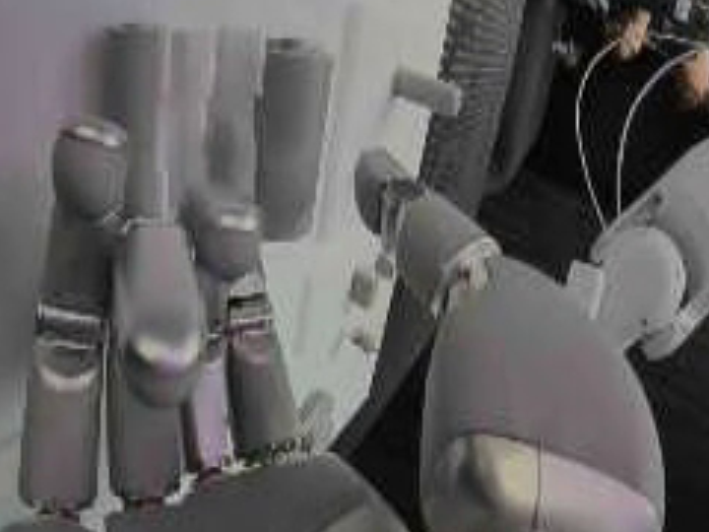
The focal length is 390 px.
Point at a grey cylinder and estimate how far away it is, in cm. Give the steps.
Location: (293, 104)
Opposite edges: (258, 136), (323, 143)
Apparent size = √((323 - 258)² + (143 - 136)²) = 65 px
True size ≈ 2.4 cm
Distance = focal length × true size / apparent size = 390 × 2.4 / 65 = 14.4 cm
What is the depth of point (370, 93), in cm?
22.6
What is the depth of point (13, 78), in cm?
8.3
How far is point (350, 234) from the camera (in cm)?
26.8
